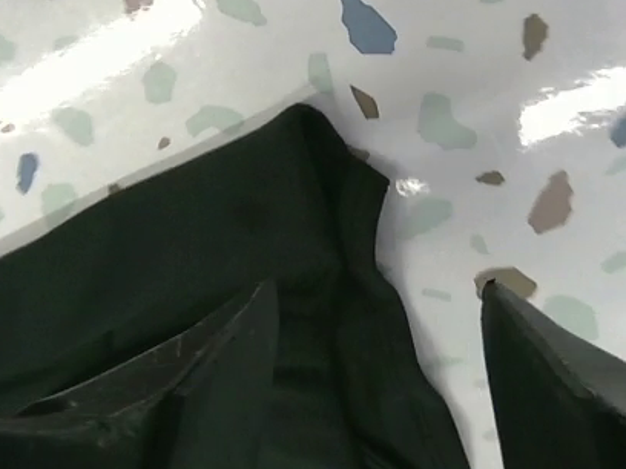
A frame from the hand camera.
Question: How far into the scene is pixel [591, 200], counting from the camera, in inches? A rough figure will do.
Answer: 7 inches

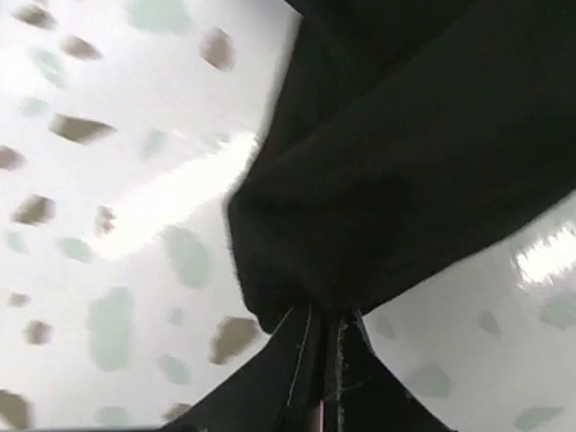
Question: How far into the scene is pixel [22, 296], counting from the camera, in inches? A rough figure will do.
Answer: 8 inches

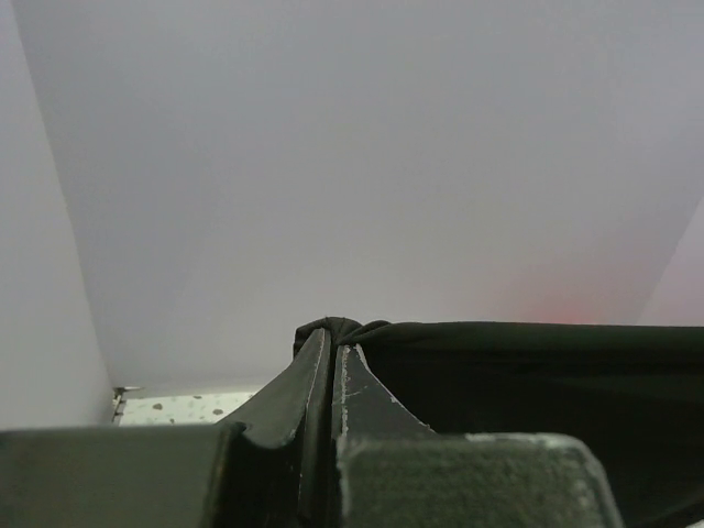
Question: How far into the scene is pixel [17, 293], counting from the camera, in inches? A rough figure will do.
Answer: 21 inches

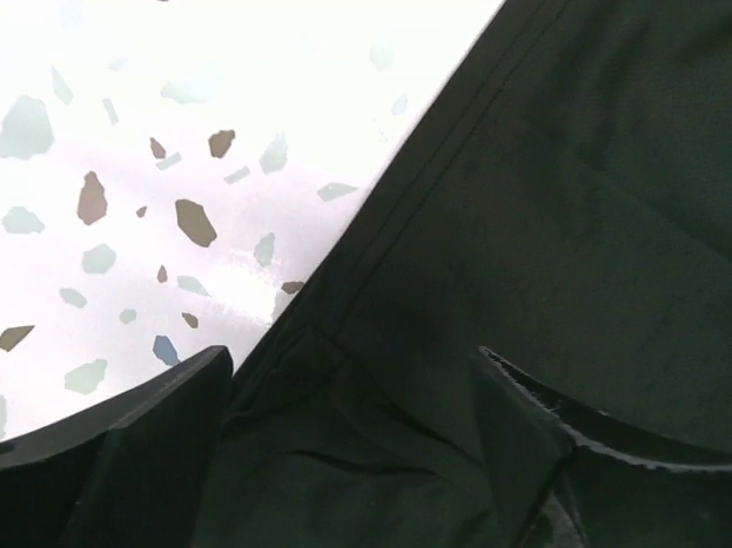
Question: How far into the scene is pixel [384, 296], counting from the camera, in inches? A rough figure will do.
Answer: 7 inches

